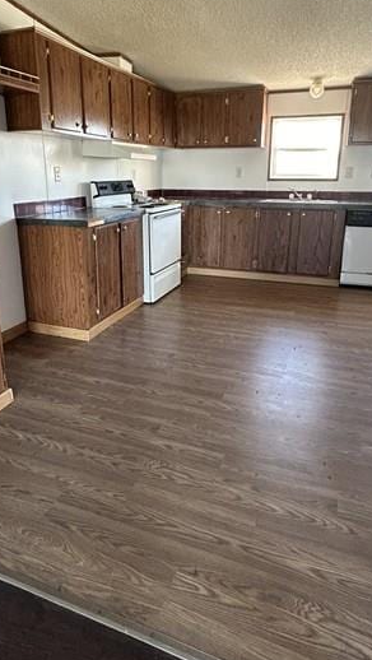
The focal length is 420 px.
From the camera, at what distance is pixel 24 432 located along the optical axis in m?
2.23

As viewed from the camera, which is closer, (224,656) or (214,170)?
(224,656)

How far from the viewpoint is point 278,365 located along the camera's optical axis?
9.95ft

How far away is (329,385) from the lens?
2781mm

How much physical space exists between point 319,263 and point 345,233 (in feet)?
1.49

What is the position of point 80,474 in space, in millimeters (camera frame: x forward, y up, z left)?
(1948, -635, 473)

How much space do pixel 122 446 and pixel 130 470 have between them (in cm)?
18

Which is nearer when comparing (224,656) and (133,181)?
(224,656)

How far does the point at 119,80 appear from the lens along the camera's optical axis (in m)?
3.88

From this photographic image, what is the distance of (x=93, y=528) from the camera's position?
1.68 meters

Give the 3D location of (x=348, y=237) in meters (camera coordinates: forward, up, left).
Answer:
(4.71, 1.04, -1.80)

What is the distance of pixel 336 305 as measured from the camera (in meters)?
4.36

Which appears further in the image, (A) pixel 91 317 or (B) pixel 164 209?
(B) pixel 164 209

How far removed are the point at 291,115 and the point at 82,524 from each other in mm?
5084

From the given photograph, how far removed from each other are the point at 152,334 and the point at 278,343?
1.02 metres

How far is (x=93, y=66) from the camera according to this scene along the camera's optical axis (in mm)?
3438

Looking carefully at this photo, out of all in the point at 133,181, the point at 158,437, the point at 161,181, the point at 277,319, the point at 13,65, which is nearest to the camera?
the point at 158,437

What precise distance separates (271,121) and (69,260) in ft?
11.5

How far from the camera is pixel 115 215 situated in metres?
3.48

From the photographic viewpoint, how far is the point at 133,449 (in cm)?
212

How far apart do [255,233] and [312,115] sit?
1.60 meters

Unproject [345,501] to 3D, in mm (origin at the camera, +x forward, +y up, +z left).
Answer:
(1856, -690, -651)

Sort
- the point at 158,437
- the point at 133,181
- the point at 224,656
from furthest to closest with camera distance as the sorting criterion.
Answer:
the point at 133,181
the point at 158,437
the point at 224,656
